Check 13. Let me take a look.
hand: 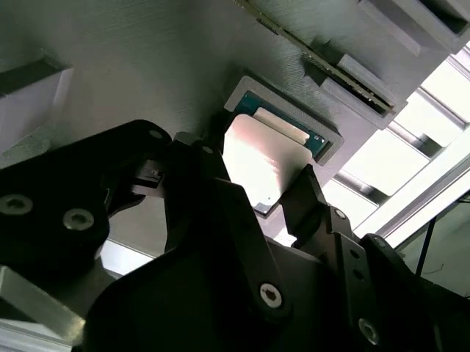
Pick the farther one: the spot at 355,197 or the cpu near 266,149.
I think the spot at 355,197.
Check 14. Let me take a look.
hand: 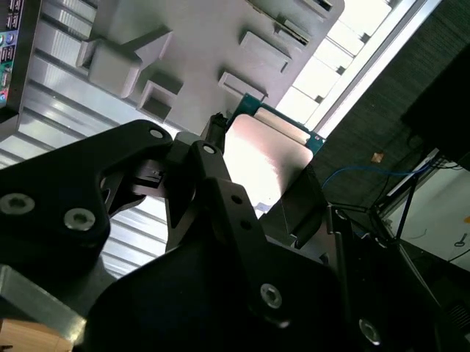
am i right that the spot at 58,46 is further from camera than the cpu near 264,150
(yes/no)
yes
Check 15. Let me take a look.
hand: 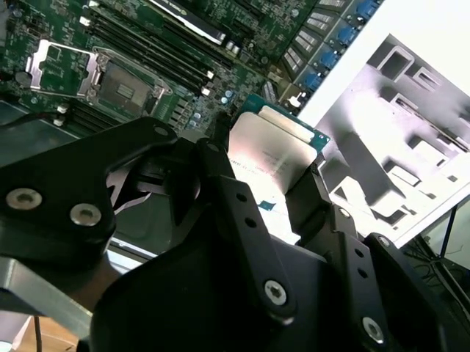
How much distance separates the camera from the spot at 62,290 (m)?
I'd say 0.061m.
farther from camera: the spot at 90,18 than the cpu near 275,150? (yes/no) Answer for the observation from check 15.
yes
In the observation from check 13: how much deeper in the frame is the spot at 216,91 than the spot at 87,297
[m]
About 0.078m further away.
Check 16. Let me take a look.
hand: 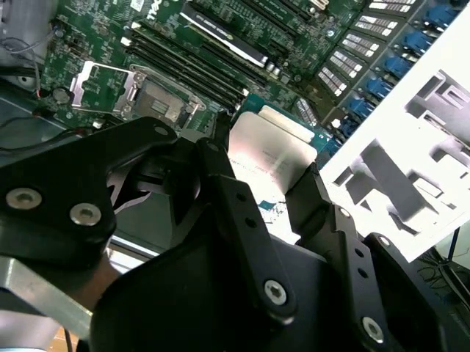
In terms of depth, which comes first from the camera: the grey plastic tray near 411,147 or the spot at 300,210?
Going with the spot at 300,210.
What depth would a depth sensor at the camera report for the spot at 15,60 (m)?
The depth is 0.354m.
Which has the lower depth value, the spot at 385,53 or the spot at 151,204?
The spot at 385,53, I think.
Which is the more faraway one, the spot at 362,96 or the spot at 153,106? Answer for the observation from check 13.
That would be the spot at 153,106.
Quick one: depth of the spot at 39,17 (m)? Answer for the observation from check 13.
It's roughly 0.122m from the lens.
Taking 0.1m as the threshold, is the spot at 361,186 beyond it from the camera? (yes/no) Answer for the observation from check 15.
yes
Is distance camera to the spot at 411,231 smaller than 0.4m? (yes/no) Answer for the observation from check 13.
yes
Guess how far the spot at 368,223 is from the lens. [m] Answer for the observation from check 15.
0.467m, roughly.
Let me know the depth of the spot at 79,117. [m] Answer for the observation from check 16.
I'd estimate 0.377m.
